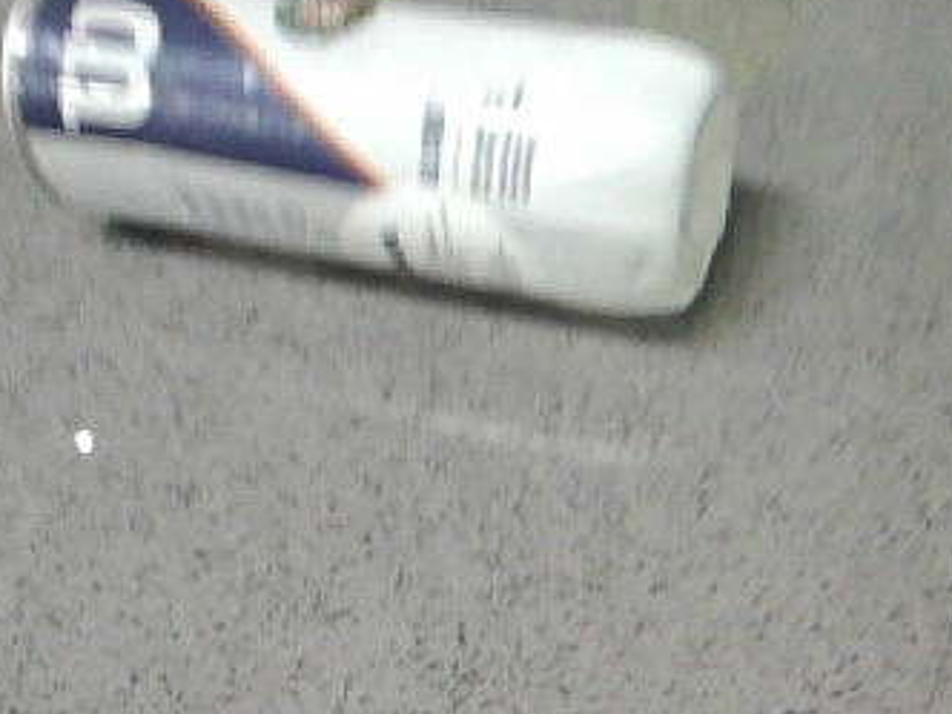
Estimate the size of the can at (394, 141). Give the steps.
Physical size ≈ 20.2 cm
Opposite edges: (3, 91), (731, 185)
Apparent size = sqrt((731 - 3)^2 + (185 - 91)^2) = 734 px
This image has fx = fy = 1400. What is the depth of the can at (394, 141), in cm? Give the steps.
Distance = focal length * physical size / apparent size = 1400 * 20.2 / 734 = 38.5 cm
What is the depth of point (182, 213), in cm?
40.6
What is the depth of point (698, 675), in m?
0.336
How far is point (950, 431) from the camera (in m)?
0.377
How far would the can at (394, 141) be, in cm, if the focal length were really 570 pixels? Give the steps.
Distance = focal length * physical size / apparent size = 570 * 20.2 / 734 = 15.7 cm
